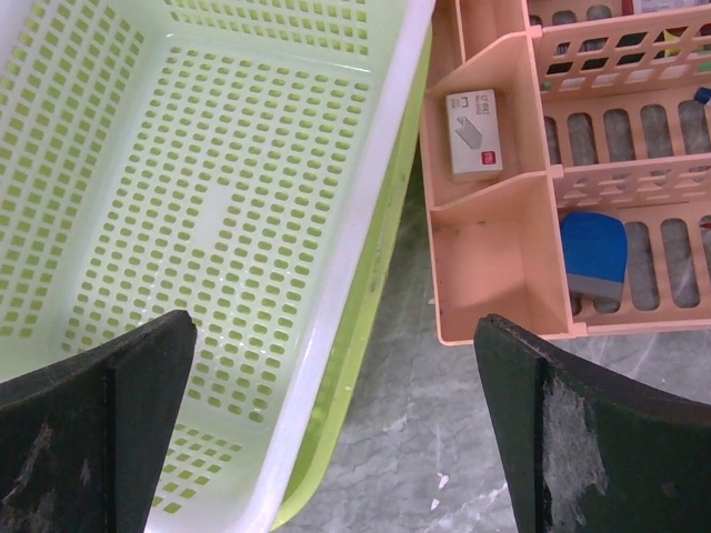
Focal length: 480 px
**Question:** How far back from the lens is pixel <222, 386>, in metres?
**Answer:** Approx. 0.333 m.

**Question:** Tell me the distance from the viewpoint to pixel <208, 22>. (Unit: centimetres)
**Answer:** Approx. 36.9 cm.

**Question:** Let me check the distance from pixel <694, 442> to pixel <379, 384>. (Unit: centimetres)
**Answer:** Approx. 28.2 cm.

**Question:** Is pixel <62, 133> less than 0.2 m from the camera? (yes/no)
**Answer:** No.

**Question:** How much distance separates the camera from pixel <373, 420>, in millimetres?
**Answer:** Approx. 325 mm.

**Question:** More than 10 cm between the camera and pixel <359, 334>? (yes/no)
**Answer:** Yes.

